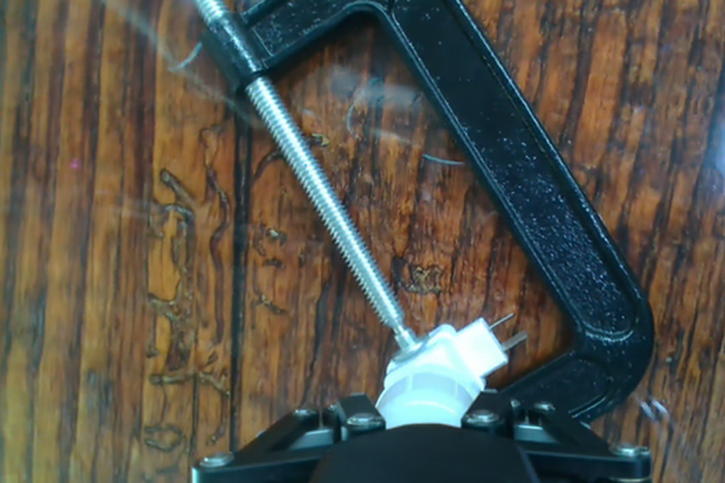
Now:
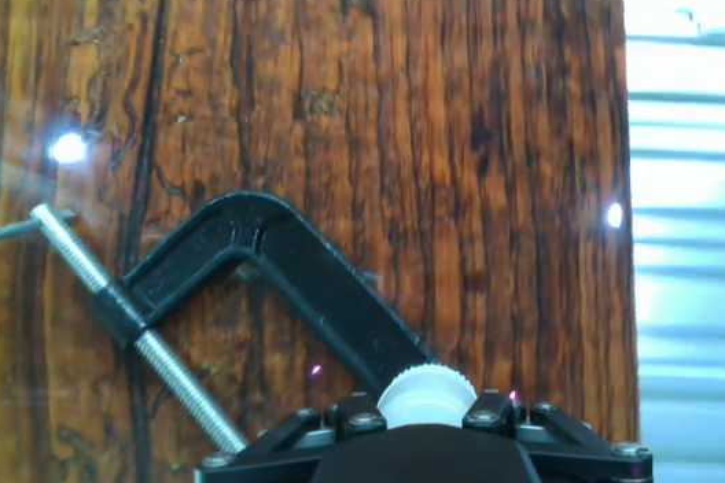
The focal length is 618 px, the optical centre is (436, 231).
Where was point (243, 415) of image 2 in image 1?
[350, 196]
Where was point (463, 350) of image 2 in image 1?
[604, 171]
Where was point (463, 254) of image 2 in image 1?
[628, 57]
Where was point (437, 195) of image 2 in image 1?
out of view
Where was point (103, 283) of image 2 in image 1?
[219, 14]
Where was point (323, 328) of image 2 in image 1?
[448, 113]
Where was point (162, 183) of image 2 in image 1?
out of view
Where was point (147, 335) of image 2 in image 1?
[259, 82]
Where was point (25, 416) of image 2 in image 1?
[128, 152]
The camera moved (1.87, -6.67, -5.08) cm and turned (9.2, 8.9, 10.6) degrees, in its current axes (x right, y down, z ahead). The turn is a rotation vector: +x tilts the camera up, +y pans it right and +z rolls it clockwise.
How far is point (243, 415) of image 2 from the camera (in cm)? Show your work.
Same point in image 1: (350, 196)
Lens distortion: small
Corrected for the turn = (350, 196) rotated by (-9.2, -8.9, -10.6) degrees = (253, 322)
Disparity in y = 322 - 415 = -93 px
Pixels from centre = 322 - 231 = 91 px
Depth = (focal length · move down - pixels from centre · move ahead) / disparity = (618 · (-6.67) - 91 · (-5.08)) / (-93) = (-4122.06 - (-462.28)) / (-93) = -3659.78 / (-93) = 39.4 cm
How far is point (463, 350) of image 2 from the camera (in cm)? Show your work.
Same point in image 1: (604, 171)
Lens distortion: small
Corrected for the turn = (604, 171) rotated by (-9.2, -8.9, -10.6) degrees = (500, 250)
Disparity in y = 250 - 350 = -100 px
Pixels from centre = 250 - 231 = 19 px
Depth = (focal length · move down - pixels from centre · move ahead) / disparity = (618 · (-6.67) - 19 · (-5.08)) / (-100) = (-4122.06 - (-96.52)) / (-100) = -4025.54 / (-100) = 40.3 cm
